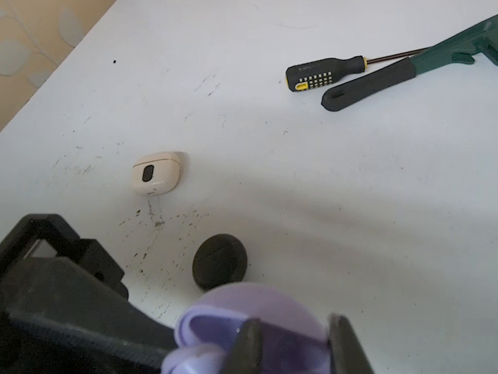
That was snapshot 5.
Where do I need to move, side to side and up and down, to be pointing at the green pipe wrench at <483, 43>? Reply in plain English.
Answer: Lining the jaws up with the green pipe wrench at <483, 43> requires a translation of 8.2 inches to the right and 0.2 inches up.
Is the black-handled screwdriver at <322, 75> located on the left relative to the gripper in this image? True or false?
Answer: false
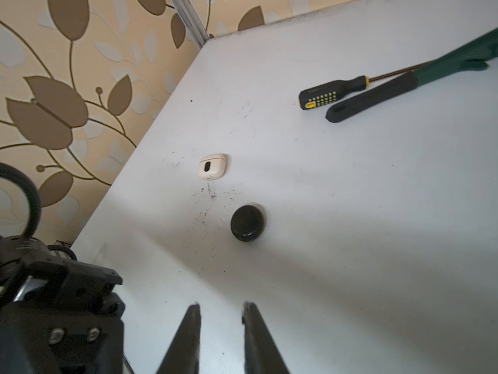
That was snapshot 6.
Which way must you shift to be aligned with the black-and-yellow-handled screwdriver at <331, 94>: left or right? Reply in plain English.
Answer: With the gripper as reference, the black-and-yellow-handled screwdriver at <331, 94> sits to the right.
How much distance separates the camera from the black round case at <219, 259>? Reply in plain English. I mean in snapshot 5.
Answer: The range from the camera to the black round case at <219, 259> is 11.9 inches.
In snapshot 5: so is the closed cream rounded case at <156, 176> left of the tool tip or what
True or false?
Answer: true
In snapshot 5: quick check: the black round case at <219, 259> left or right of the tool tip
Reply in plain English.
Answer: Compared with the jaws, the black round case at <219, 259> is off to the left.
